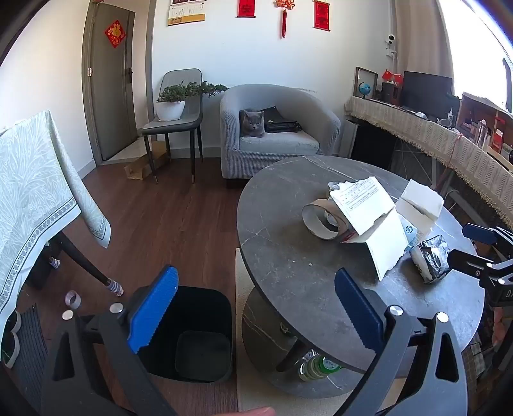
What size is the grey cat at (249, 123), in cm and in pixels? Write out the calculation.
True size ≈ 12.8 cm
Edge pixels: (240, 123), (264, 123)
Apparent size = 264 − 240 = 24 px
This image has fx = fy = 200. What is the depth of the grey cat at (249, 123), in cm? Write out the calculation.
Distance = focal length × true size / apparent size = 200 × 12.8 / 24 = 106.7 cm
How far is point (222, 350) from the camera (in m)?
0.517
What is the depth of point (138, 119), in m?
2.278
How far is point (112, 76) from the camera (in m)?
1.436
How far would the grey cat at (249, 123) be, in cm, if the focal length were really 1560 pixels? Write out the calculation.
Distance = focal length × true size / apparent size = 1560 × 12.8 / 24 = 832.0 cm
